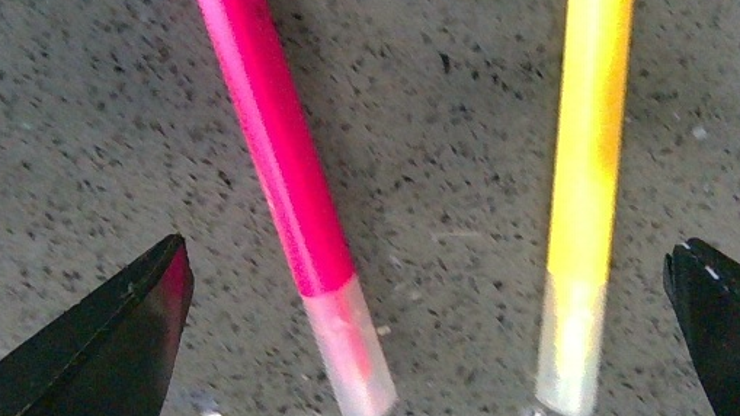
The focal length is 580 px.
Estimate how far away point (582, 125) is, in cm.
13.6
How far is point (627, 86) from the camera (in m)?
0.15
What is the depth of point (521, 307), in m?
0.16
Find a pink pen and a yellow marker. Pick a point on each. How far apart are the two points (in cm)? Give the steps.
Pink pen: pixel (278, 191), depth ≈ 14.1 cm
Yellow marker: pixel (590, 134), depth ≈ 13.5 cm
Difference across the image ≈ 7.5 cm
Depth difference = 14.1 - 13.5 = 0.6 cm
Straight-line distance = √(difference across the image² + depth difference²) = √(7.5² + 0.6²) = 7.5 cm
